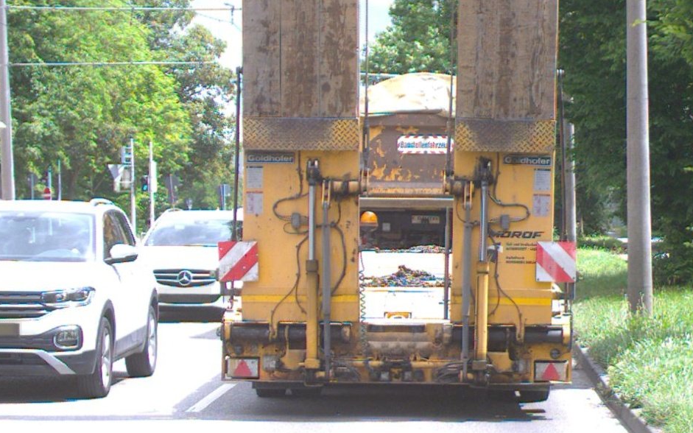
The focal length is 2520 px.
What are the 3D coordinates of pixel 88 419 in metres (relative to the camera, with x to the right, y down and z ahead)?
(-1.83, 1.43, 17.93)

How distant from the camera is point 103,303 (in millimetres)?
19626

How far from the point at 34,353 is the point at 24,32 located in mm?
55075

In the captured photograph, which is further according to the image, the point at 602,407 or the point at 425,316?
the point at 602,407

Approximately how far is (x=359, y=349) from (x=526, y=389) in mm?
1206

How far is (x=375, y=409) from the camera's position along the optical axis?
19017 millimetres

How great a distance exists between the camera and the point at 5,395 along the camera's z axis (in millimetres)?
20208

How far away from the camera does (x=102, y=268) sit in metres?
20.0

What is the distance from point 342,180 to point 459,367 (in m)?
1.55

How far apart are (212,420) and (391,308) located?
153 cm

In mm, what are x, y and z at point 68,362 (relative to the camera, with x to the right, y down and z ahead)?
(-2126, 1110, 19367)

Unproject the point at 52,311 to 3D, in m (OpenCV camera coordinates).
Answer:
(-2.26, 0.73, 19.48)

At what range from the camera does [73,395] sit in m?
20.2

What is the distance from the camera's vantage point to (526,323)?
17590 millimetres

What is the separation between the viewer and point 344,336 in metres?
17.6

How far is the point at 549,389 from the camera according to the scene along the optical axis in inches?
700

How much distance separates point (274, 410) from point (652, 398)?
9.64 feet

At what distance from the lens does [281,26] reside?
17503mm

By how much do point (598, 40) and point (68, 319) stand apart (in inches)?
877
